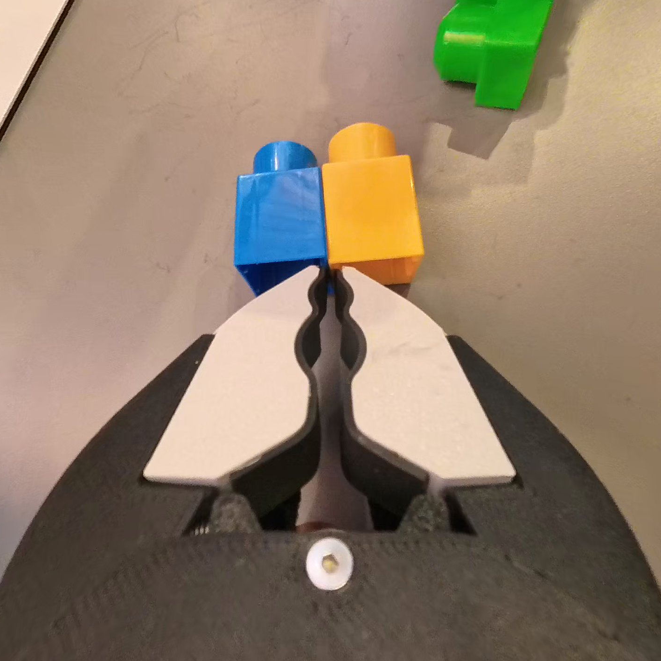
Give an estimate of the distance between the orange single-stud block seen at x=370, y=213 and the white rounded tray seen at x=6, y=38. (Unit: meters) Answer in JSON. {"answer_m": 0.243}
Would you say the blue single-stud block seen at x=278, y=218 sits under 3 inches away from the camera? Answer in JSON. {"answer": false}
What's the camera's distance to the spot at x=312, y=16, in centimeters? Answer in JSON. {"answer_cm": 17.9}
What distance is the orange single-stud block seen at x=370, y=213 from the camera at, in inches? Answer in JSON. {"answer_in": 4.9}
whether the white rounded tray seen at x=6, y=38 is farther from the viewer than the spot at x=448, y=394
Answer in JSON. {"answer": true}
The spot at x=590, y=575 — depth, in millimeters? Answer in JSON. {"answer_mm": 54}
